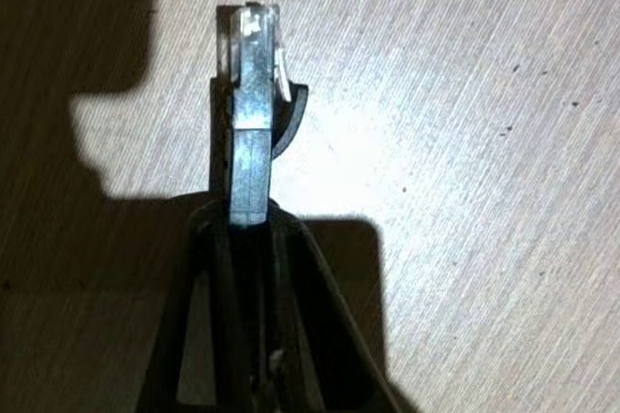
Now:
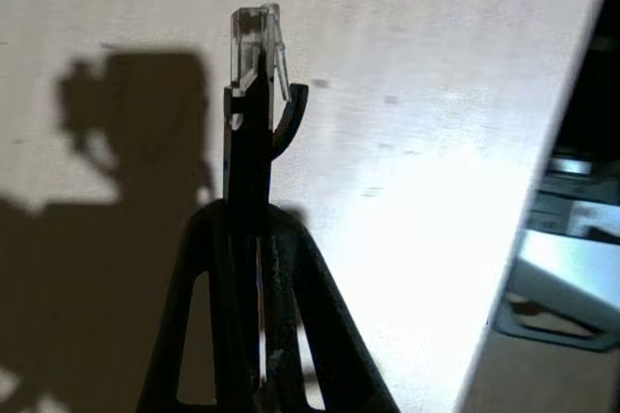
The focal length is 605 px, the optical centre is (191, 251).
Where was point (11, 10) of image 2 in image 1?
out of view
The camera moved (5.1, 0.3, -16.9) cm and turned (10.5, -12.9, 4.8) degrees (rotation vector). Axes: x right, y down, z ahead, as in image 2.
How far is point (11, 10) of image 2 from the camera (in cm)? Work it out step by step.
Same point in image 1: out of view, so can't triangulate
Estimated depth ~ 30.7 cm
